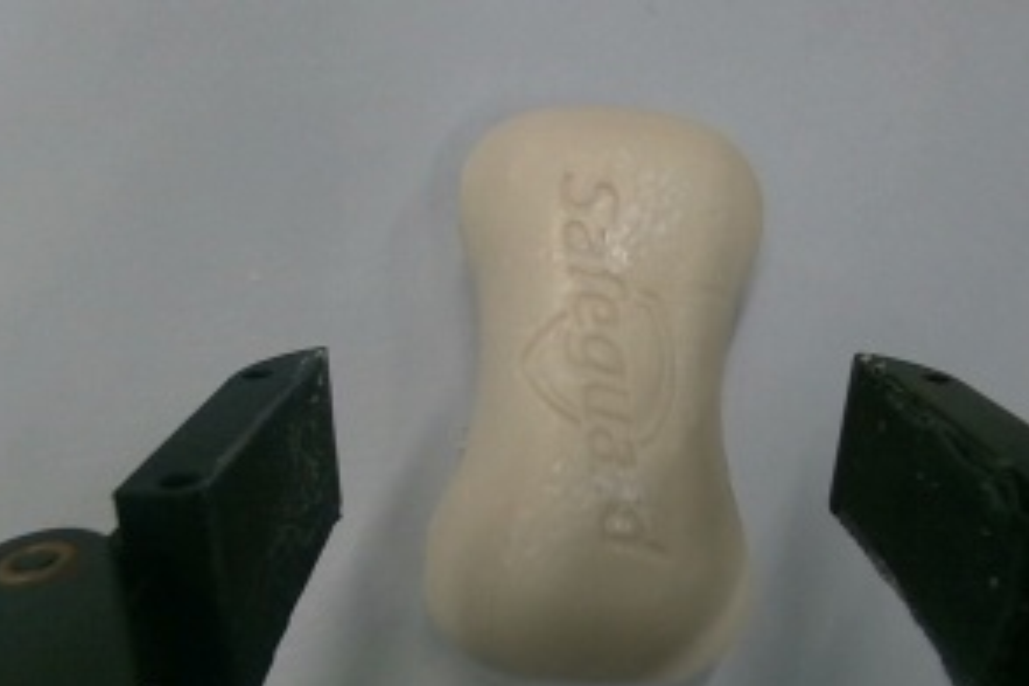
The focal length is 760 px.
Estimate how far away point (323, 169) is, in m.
0.147
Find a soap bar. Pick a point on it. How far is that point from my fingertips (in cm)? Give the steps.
Where the fingertips would meet: pixel (572, 387), depth ≈ 10.8 cm
Soap bar: pixel (586, 586), depth ≈ 11.0 cm
Forward = object depth − fingertip depth = 11.0 − 10.8 = 0.2 cm
Right of the fingertips ≈ 0.2 cm
Down from the fingertips ≈ 2.9 cm
Distance = √(forward² + right² + down²) = √(0.2² + 0.2² + 2.9²) = 2.9 cm
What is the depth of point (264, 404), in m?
0.088
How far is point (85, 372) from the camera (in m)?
0.140
